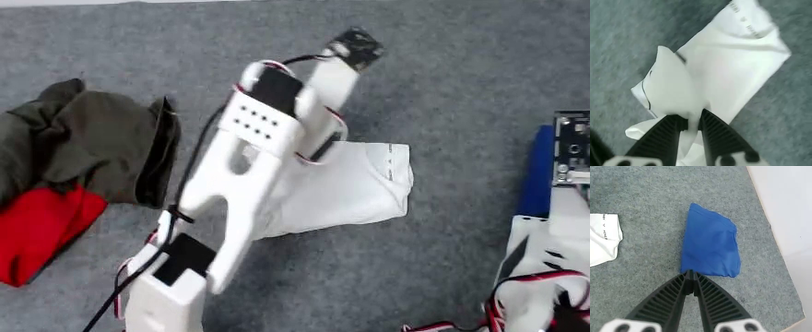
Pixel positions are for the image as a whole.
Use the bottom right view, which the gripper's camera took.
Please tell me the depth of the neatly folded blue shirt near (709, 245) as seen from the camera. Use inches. 14.9 in
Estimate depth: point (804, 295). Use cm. 45.4 cm
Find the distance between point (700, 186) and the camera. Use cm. 45.4 cm
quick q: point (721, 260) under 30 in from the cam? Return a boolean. True
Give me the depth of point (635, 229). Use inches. 13.4 in
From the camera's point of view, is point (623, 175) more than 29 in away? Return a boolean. False
